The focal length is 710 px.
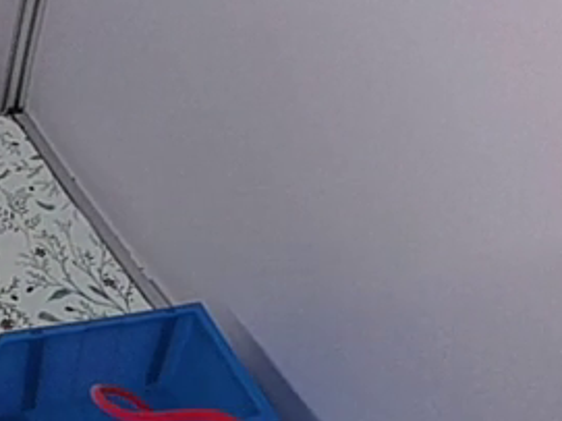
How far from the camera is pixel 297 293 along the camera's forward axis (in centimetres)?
69.3

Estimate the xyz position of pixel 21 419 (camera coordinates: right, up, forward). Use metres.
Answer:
(-0.246, -0.201, 0.625)

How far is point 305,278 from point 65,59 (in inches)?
19.81

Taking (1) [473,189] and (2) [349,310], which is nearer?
(1) [473,189]

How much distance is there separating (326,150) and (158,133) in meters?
0.257

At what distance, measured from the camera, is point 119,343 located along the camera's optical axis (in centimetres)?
64.7

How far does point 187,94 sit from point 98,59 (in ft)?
0.630

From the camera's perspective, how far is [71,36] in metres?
0.925

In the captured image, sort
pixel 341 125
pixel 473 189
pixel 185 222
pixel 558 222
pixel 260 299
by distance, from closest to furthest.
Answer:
1. pixel 558 222
2. pixel 473 189
3. pixel 341 125
4. pixel 260 299
5. pixel 185 222

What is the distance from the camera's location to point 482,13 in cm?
50.2

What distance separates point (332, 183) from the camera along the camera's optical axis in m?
0.636

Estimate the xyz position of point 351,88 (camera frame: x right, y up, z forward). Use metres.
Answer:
(0.061, 0.105, 0.603)

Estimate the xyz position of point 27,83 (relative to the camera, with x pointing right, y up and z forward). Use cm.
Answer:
(-39.5, 19.4, 104.3)

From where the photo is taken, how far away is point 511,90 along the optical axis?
0.496m

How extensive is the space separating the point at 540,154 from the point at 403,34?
151mm

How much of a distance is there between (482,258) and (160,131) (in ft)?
1.384

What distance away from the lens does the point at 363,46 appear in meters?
0.584

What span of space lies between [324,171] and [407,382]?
0.673ft

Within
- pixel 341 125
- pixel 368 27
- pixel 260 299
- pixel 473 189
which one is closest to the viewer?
pixel 473 189

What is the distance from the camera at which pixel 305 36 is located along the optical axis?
0.629 metres

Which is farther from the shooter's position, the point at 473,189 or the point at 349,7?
the point at 349,7

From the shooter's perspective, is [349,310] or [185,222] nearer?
[349,310]

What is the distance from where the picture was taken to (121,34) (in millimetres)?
836
